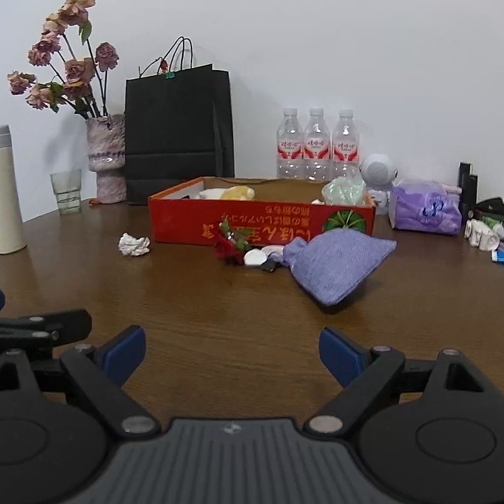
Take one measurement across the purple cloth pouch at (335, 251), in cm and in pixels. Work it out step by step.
Physical size ≈ 8.1 cm
Endpoints: (300, 286), (357, 230)
Size in pixels = √((357 − 300)² + (286 − 230)²) = 80 px
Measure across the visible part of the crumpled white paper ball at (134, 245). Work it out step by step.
Physical size ≈ 4.6 cm
Endpoints: (118, 244), (150, 246)
Size in pixels = √((150 − 118)² + (246 − 244)²) = 32 px
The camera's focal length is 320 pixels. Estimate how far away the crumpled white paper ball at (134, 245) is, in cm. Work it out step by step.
Distance from the camera = focal length × physical size ÷ size in pixels = 320 × 4.6 ÷ 32 = 46.0 cm
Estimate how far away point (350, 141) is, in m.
0.622
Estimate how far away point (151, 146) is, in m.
0.710
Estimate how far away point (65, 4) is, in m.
0.446
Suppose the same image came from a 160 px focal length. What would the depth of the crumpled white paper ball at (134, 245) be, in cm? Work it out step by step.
Distance from the camera = focal length × physical size ÷ size in pixels = 160 × 4.6 ÷ 32 = 23.0 cm
